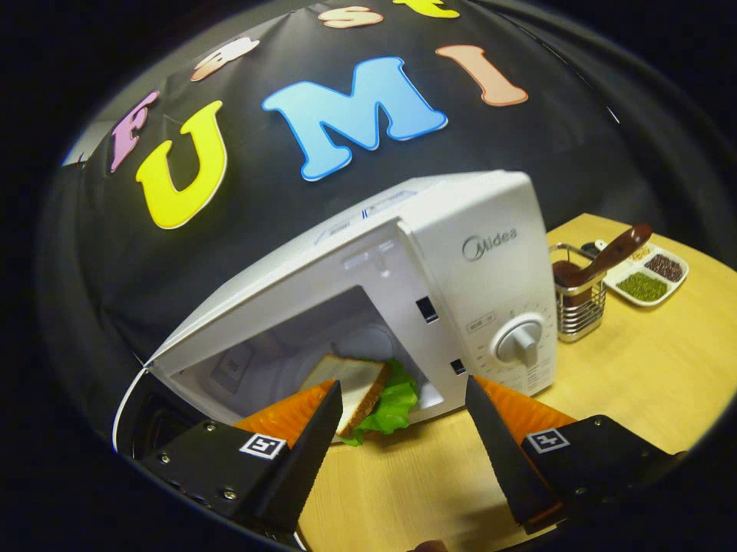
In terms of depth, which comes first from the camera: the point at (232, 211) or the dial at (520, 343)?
The nearer one is the dial at (520, 343).
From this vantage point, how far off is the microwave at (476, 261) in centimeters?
It's roughly 12.2cm from the lens.
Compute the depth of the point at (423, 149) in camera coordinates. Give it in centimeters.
Looks like 43.2cm.
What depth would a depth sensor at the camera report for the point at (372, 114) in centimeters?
It's about 40.6cm away.
